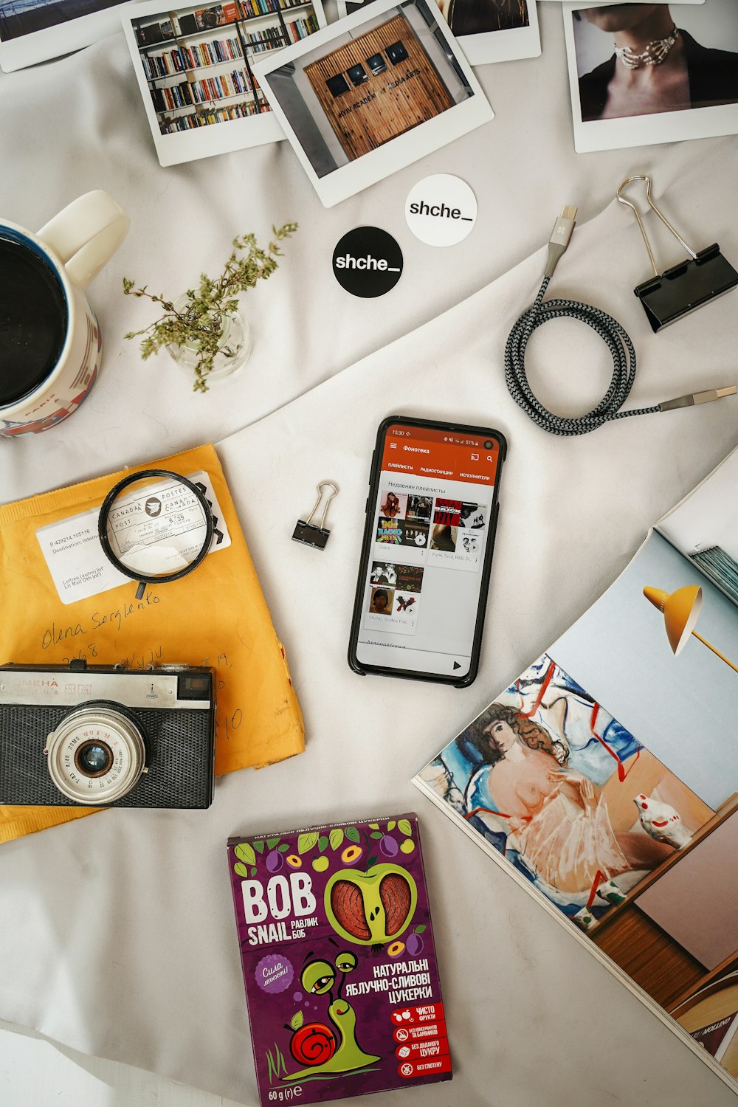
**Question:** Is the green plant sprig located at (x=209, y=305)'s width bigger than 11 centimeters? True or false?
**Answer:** false

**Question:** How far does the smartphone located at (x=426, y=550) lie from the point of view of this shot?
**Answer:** Maybe 54.2 centimeters.

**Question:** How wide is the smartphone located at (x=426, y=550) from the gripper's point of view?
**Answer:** That'd be about 7.6 centimeters.

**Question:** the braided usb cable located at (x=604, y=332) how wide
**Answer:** 8.2 centimeters, roughly.

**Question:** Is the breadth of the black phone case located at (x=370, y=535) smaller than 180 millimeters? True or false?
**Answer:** true

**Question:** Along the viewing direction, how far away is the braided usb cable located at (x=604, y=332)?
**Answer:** It's roughly 54.0 centimeters from the lens.

